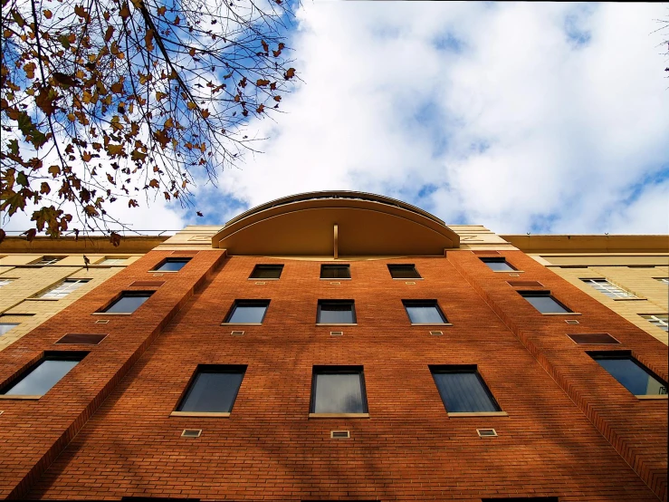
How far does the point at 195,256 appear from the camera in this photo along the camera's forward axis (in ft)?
63.8

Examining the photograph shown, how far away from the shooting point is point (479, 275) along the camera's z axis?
1730 centimetres

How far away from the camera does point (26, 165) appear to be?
671 centimetres

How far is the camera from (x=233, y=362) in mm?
12141

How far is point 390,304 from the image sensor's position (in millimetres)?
15422

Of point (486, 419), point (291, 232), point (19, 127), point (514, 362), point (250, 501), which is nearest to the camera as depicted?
point (19, 127)

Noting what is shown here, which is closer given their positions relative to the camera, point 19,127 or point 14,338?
point 19,127

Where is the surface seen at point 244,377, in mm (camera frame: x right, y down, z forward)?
(-2381, 3355, 11547)

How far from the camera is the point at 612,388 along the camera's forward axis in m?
10.6

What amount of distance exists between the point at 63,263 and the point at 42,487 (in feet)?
48.4

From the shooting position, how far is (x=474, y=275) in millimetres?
17406

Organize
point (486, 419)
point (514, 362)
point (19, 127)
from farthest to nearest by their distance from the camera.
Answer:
point (514, 362) → point (486, 419) → point (19, 127)

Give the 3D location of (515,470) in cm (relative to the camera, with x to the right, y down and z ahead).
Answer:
(364, 441, 874)

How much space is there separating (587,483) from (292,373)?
6914 mm

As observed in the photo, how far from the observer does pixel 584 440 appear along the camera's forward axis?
947 centimetres

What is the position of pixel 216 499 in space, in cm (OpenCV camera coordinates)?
(-220, 465, 813)

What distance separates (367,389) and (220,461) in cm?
388

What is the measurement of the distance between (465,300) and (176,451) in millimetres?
10747

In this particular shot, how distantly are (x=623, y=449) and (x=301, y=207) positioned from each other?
14.9 m

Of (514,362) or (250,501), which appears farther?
(514,362)

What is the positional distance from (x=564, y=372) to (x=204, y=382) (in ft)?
30.9

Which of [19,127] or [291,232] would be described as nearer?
[19,127]

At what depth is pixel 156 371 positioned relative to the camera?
11.8m
